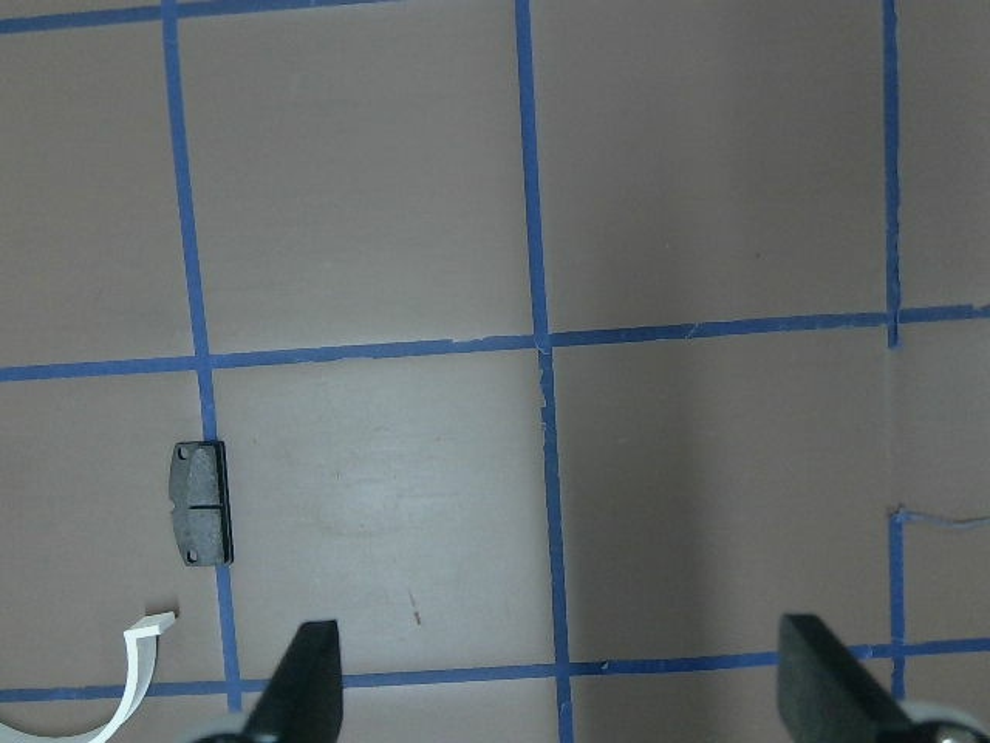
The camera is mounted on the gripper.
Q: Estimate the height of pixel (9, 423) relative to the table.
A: about 0.00 metres
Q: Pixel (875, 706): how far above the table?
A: about 0.40 metres
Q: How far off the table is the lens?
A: about 0.51 metres
